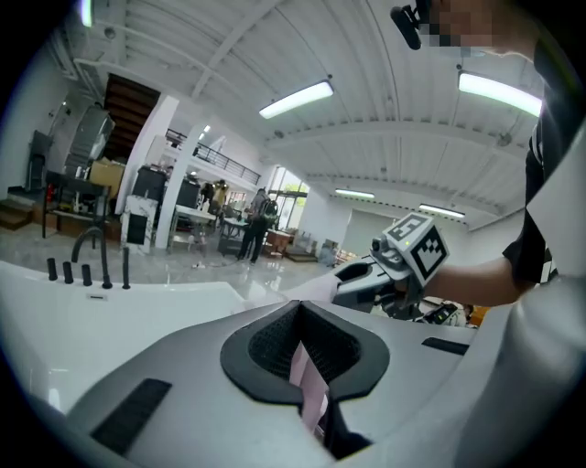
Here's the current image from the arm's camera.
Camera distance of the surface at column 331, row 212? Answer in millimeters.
5132 millimeters
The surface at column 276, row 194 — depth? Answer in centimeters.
564.8 centimeters
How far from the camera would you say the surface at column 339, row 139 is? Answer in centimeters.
228.5 centimeters
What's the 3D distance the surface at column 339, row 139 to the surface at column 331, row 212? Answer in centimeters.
306.1 centimeters
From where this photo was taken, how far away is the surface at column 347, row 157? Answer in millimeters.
2795 millimeters
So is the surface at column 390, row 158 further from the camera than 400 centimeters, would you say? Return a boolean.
false
